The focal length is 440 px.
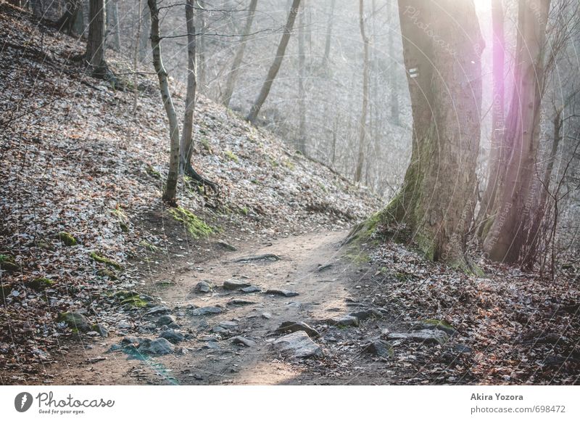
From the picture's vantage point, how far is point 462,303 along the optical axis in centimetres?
548

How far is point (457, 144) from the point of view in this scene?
7211mm

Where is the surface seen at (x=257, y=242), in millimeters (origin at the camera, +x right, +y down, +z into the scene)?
(-759, 726, 10039)

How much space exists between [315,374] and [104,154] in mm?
7780

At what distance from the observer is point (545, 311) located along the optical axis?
493cm

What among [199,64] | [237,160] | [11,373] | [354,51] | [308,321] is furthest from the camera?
[354,51]

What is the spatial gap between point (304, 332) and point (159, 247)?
4124 millimetres

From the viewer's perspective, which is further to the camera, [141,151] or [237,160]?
[237,160]

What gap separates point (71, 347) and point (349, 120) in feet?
68.2

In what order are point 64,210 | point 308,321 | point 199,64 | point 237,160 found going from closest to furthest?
point 308,321 < point 64,210 < point 237,160 < point 199,64

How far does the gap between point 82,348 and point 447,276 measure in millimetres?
4905

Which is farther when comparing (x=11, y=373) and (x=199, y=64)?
(x=199, y=64)

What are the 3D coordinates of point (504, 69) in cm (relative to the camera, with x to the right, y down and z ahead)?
(531, -350, 1081)

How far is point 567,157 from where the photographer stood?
10.2m

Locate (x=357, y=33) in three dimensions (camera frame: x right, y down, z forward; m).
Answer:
(5.91, -15.38, 38.00)

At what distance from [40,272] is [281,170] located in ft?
32.1

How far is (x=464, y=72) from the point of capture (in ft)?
23.4

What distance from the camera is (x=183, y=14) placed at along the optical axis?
28.5 metres

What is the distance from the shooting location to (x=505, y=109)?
400 inches

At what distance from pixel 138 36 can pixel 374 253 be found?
678 cm

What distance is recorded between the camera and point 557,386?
3.88m

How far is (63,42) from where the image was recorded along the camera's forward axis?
14453 mm

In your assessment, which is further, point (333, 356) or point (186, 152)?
point (186, 152)
